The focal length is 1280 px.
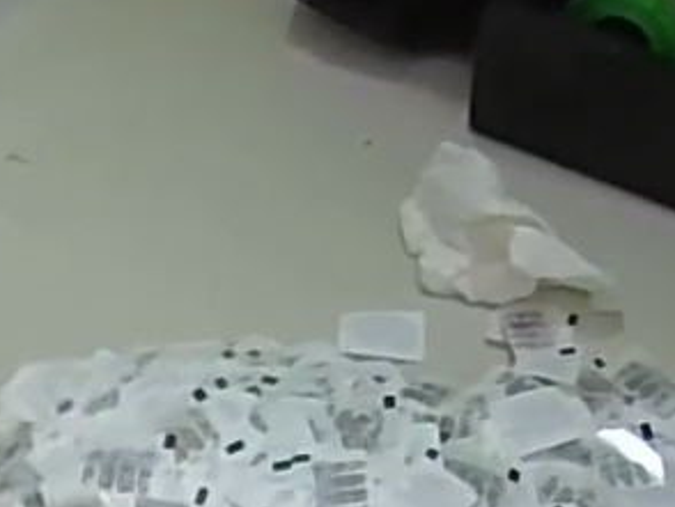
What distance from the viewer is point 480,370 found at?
1.497ft

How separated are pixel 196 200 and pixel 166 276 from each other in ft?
0.129

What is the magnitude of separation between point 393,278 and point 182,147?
0.119 meters

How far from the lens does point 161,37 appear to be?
1.955 feet

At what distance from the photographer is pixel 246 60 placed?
0.586 m

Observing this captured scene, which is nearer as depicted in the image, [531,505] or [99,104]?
[531,505]

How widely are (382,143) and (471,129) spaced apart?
0.127ft

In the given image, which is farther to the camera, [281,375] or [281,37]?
[281,37]

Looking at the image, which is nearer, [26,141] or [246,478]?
[246,478]

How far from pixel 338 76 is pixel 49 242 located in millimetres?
145

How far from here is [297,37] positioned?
0.588 m

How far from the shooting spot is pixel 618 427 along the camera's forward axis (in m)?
0.446

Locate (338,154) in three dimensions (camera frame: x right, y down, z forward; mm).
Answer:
(1, -42, 545)

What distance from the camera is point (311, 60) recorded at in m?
0.579

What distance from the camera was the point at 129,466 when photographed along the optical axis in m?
0.410

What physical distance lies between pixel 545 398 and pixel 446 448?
43 millimetres

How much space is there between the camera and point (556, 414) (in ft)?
1.427

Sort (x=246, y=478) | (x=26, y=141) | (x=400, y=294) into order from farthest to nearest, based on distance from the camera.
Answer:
(x=26, y=141) → (x=400, y=294) → (x=246, y=478)

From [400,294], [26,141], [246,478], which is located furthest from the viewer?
[26,141]

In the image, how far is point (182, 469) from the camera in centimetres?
40.9

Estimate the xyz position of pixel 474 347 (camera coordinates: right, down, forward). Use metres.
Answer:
(0.050, 0.035, 0.470)

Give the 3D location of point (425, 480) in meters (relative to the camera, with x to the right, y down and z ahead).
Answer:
(0.028, 0.072, 0.402)

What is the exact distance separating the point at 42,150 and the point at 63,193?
0.027 meters
